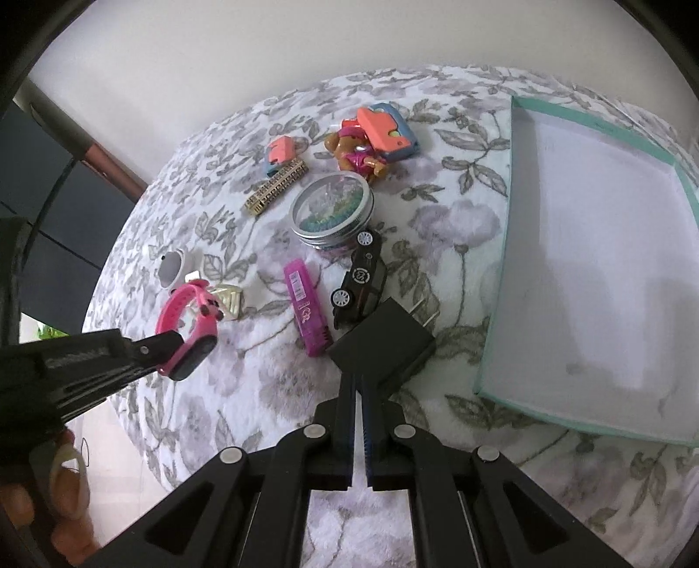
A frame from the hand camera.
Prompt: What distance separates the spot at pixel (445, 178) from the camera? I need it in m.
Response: 0.205 metres

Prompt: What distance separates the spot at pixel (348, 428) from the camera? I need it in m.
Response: 0.082 metres

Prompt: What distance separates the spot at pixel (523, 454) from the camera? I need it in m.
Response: 0.118 metres

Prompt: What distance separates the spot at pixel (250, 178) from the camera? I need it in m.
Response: 0.315 metres

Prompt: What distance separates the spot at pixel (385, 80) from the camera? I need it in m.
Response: 0.311 metres

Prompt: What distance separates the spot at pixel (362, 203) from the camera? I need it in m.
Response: 0.181 metres

